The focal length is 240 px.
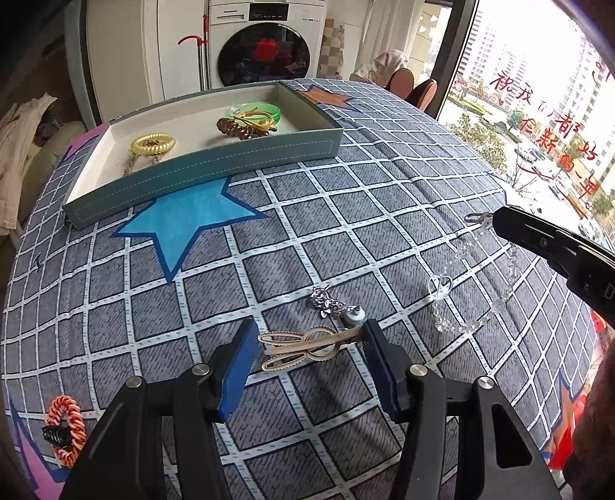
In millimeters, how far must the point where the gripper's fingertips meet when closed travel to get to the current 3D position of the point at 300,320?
9

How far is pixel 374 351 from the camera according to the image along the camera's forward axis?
0.090m

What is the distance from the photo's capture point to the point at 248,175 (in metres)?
0.205

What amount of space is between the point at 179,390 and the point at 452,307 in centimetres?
17.6

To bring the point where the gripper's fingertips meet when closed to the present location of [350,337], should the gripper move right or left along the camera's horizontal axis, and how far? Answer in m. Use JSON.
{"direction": "right", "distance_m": 0.021}

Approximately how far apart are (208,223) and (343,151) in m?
0.169

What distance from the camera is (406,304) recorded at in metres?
0.151

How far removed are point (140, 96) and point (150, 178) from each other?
957 mm

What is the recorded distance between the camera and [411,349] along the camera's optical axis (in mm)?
134

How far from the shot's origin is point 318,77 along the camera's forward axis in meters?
1.098

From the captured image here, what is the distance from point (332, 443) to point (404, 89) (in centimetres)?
109.0

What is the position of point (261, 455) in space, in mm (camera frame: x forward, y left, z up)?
(92, 25, -100)

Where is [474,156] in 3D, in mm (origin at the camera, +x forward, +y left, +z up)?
(323, -299, 194)

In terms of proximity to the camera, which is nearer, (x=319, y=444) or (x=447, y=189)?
(x=319, y=444)

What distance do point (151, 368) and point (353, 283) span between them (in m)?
0.140

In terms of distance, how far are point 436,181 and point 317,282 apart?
20.5 cm

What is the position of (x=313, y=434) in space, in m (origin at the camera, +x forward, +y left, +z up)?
(0.101, -0.002, -0.090)

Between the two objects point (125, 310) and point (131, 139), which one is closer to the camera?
point (125, 310)

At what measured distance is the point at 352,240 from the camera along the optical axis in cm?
17.6

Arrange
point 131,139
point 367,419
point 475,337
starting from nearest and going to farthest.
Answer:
point 367,419 < point 475,337 < point 131,139

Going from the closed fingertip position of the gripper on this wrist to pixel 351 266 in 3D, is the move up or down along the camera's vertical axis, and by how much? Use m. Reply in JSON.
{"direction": "up", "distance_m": 0.032}

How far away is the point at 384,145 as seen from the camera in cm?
26.5

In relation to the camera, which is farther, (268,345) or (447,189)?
(447,189)

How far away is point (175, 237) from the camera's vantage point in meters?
0.159

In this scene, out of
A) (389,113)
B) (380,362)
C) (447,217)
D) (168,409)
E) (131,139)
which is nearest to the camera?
(168,409)

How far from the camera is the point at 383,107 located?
378 millimetres

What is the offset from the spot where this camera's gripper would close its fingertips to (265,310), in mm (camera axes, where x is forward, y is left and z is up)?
(8, 26, 7)
